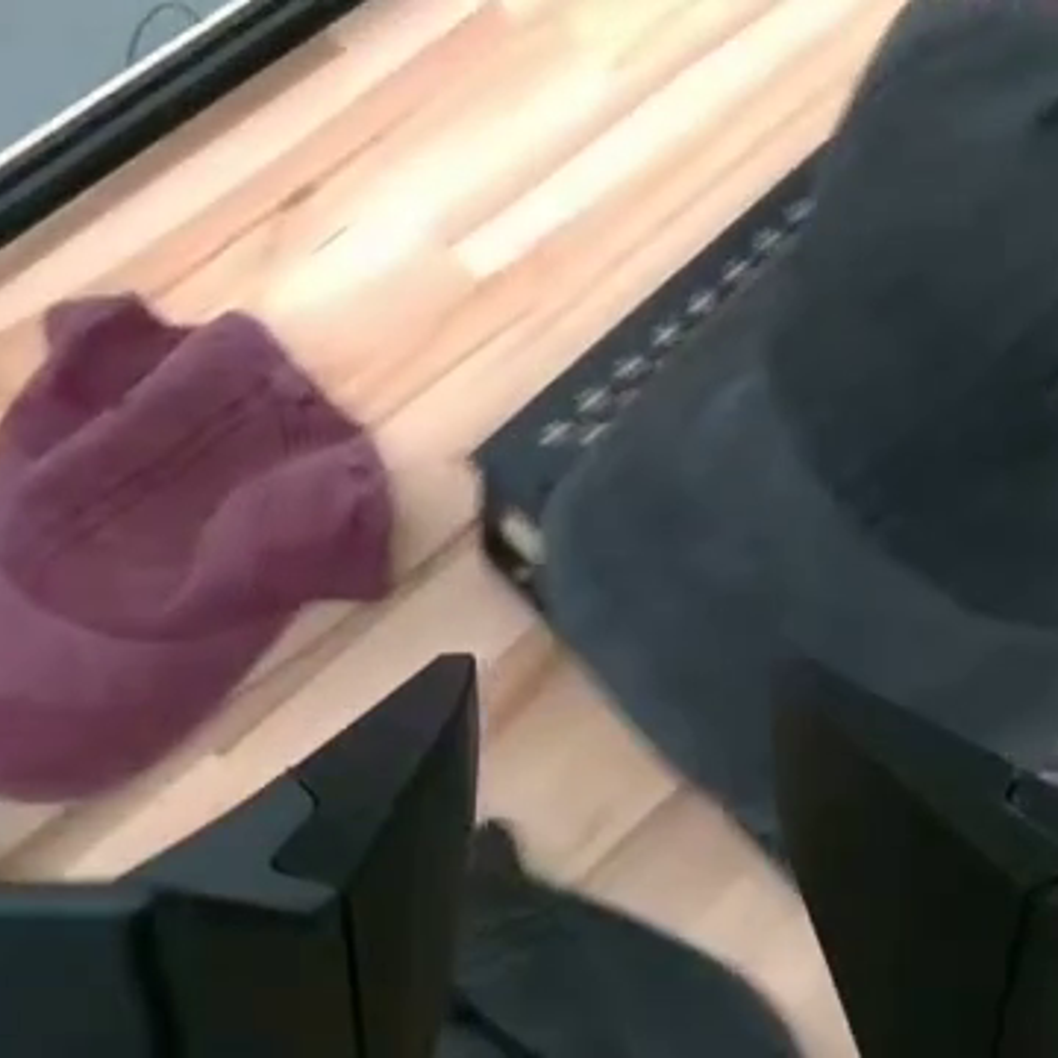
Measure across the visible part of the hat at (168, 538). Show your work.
Real size ≈ 20.8 cm
Edges: (23, 796), (277, 346)
Apparent size = √((277 - 23)² + (796 - 346)²) = 517 px
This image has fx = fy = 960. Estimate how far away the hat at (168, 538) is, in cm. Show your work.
Depth = focal length · real size / apparent size = 960 · 20.8 / 517 = 38.6 cm
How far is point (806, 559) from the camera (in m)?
0.236
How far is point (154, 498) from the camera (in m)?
0.374
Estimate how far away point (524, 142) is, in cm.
46.2
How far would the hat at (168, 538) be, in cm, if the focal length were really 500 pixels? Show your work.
Depth = focal length · real size / apparent size = 500 · 20.8 / 517 = 20.1 cm
